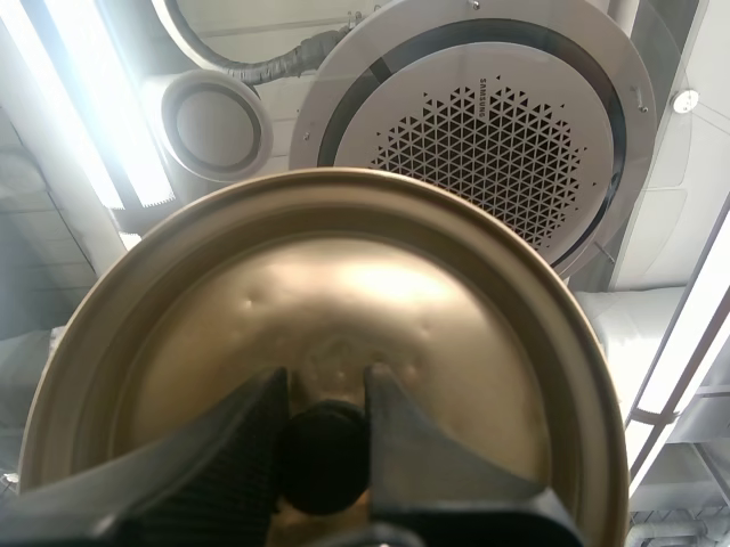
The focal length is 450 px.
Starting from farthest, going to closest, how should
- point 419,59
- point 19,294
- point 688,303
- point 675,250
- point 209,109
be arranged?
1. point 19,294
2. point 675,250
3. point 688,303
4. point 209,109
5. point 419,59

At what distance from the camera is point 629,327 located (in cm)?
194.7

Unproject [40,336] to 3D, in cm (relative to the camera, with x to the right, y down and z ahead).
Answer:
(-182.7, 35.4, 241.0)

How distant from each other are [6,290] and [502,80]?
2882 mm

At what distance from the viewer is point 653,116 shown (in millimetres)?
1107

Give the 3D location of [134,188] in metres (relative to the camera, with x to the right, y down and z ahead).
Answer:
(-0.710, -0.249, 1.309)

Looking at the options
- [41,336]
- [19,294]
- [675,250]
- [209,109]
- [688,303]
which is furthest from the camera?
[19,294]

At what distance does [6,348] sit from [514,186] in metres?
2.684

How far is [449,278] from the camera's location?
154 mm

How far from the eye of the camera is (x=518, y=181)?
118.7 centimetres

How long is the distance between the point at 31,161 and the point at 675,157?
7.730ft

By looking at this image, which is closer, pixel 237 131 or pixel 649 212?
pixel 237 131

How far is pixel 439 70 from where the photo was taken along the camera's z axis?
101.8 centimetres

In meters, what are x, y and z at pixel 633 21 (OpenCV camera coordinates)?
(0.798, -0.771, 1.345)

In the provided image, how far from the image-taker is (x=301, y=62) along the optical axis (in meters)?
1.200

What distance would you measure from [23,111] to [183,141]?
678mm

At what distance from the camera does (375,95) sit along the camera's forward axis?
1.055 meters

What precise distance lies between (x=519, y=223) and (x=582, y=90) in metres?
0.377

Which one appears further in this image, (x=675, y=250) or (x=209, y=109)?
(x=675, y=250)

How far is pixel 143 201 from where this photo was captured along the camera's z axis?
1.337m

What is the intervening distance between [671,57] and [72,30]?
5.653ft

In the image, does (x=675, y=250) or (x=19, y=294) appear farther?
(x=19, y=294)

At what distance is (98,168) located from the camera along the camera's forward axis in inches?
49.54
